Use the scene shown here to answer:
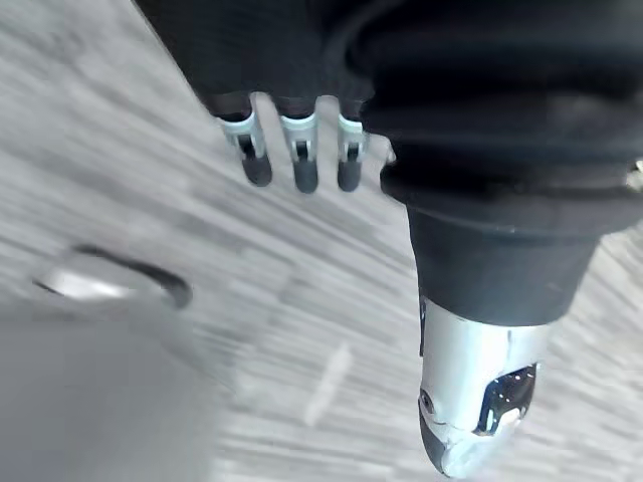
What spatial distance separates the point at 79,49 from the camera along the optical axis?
412mm

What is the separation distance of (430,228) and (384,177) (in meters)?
0.017

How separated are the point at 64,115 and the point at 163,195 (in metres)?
0.156

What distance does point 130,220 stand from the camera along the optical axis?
449mm

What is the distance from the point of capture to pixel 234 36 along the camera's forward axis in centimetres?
6.0

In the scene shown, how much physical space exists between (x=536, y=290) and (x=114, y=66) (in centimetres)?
57.4

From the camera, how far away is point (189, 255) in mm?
487

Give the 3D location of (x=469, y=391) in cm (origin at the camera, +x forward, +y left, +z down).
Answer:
(11.0, -5.2, 5.2)

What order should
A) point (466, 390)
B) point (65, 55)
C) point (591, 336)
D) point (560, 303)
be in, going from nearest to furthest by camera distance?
1. point (560, 303)
2. point (466, 390)
3. point (65, 55)
4. point (591, 336)

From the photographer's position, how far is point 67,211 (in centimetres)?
41.7

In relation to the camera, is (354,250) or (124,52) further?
(354,250)

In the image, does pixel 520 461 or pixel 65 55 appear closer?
pixel 65 55

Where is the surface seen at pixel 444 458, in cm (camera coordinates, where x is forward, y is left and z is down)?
(15.9, -6.1, 11.0)

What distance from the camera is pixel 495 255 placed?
0.227 feet

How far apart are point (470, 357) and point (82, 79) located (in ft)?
1.872

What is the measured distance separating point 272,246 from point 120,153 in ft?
0.871

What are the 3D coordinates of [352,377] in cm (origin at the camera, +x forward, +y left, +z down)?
(64.7, -5.0, 27.3)

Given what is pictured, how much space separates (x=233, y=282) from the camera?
520 millimetres

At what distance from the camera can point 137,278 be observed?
455 millimetres

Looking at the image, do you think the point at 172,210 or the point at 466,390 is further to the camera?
the point at 172,210

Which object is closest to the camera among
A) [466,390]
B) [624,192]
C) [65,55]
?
[624,192]

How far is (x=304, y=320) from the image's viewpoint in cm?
58.6

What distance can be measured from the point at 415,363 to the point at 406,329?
0.092 m
